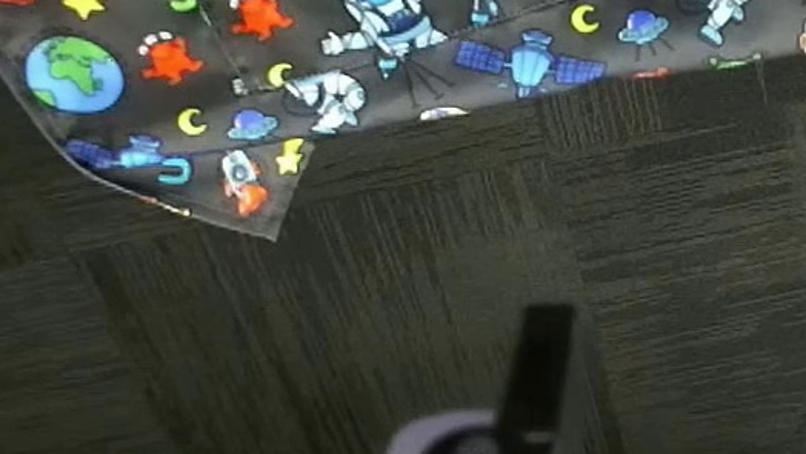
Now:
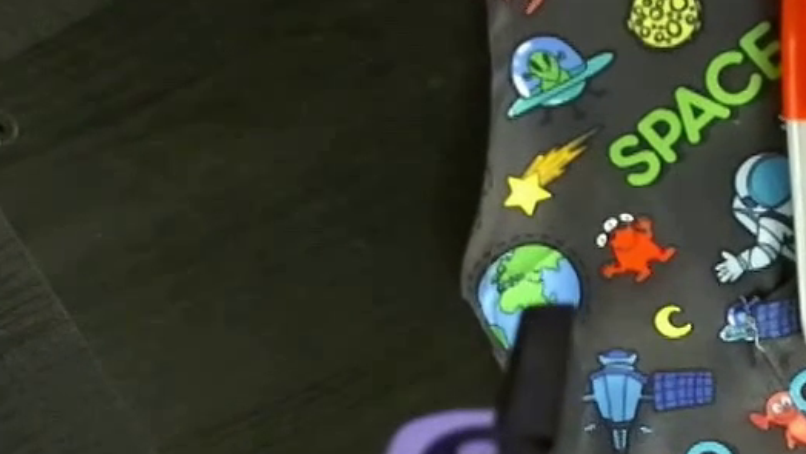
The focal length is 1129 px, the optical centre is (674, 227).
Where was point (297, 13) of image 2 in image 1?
out of view
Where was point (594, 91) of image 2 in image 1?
out of view
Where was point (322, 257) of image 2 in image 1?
out of view
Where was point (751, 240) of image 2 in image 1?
out of view
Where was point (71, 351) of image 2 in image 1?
out of view
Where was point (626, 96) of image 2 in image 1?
out of view
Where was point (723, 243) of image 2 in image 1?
out of view
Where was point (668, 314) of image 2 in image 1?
out of view
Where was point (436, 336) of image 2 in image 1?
out of view
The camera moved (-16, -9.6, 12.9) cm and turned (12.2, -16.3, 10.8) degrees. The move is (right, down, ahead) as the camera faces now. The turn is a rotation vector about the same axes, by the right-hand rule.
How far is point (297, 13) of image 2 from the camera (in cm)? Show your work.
In image 1: out of view, so can't triangulate
Depth by eye: about 38.6 cm
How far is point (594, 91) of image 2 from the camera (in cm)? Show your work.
In image 1: out of view, so can't triangulate
Depth by eye: about 38.3 cm
